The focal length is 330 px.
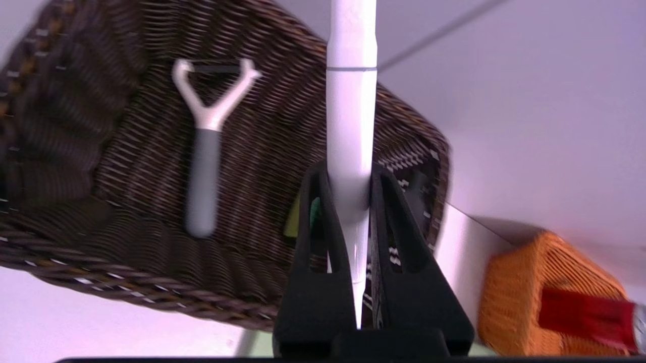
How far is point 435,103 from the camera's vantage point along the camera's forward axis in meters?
0.27

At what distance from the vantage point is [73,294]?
0.24m

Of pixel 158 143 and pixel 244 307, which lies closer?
pixel 244 307

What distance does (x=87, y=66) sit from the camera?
187 millimetres

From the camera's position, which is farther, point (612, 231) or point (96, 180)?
point (612, 231)

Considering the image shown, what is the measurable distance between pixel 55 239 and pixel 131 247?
0.04 m

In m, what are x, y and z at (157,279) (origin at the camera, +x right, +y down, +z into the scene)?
(-0.088, 0.054, 0.175)

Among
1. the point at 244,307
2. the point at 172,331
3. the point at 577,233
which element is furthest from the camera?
the point at 577,233

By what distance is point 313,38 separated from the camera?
234mm

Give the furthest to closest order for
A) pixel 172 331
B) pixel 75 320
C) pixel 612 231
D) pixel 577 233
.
pixel 577 233 → pixel 612 231 → pixel 172 331 → pixel 75 320

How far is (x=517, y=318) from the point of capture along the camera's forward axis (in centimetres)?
40.6

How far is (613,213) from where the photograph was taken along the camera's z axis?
13.67 inches

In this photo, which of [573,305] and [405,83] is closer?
[405,83]

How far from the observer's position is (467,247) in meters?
0.48

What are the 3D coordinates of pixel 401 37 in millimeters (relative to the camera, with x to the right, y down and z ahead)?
(55, -96, 219)

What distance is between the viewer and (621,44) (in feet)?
0.58

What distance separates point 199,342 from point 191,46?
24.4 cm

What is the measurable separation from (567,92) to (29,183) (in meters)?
0.33

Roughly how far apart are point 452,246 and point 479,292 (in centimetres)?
8.6

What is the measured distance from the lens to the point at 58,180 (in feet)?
0.64

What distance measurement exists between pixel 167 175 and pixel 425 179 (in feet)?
0.74

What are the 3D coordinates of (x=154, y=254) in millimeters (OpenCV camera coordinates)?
(-102, 47, 199)

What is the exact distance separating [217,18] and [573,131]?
283 mm
